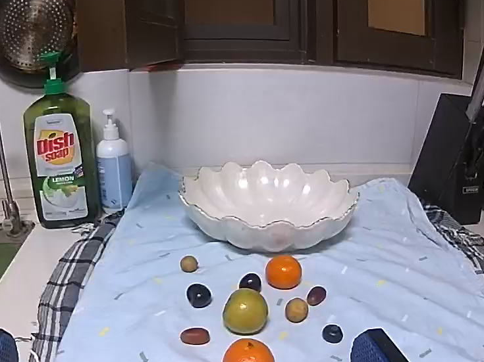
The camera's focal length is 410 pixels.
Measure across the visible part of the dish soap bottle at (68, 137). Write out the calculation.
True size ≈ 11.0 cm
Endpoints: (26, 143), (92, 135)
Size in pixels = √((92 - 26)² + (143 - 135)²) = 66 px
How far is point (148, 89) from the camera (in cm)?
70.8
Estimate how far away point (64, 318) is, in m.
0.444
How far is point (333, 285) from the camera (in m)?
0.488
